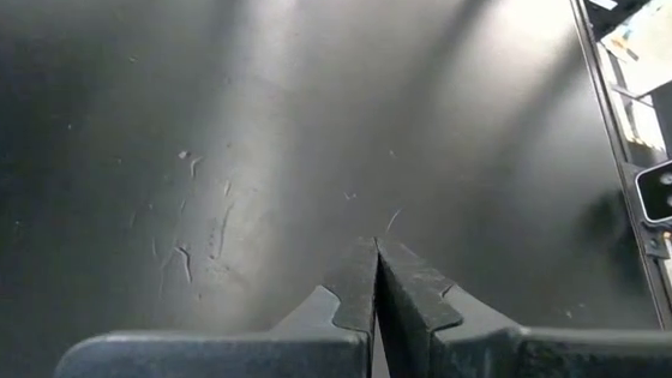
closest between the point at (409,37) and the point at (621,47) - the point at (409,37)
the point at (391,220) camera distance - 0.229 m
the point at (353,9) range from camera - 0.292 m
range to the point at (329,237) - 0.212 m
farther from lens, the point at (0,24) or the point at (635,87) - the point at (635,87)
